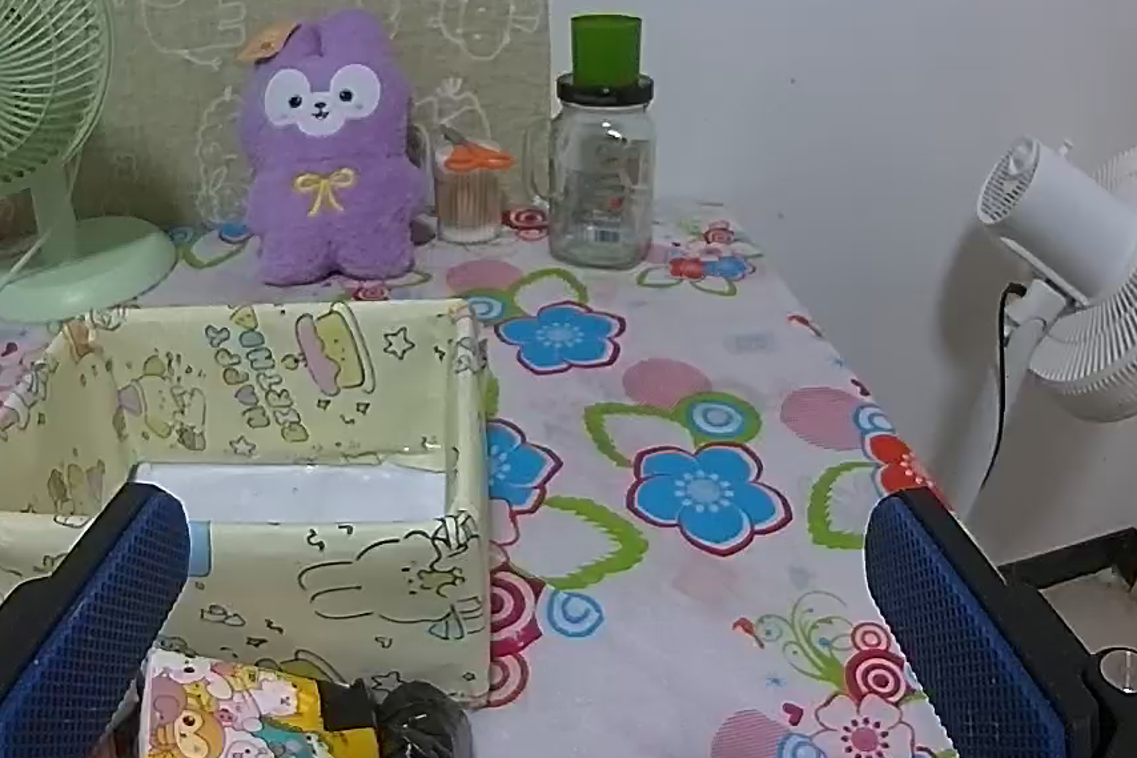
[request] Would you mind estimating how wide the purple plush bunny @ (334, 184) is, in cm? Answer in a sentence.
[reply] I'd say 12.6 cm.
[request] Work out how far the white fan @ (1133, 251) is from the green lid @ (601, 40). (Unit: cm) Answer in a sentence.
[reply] I'd say 52.3 cm.
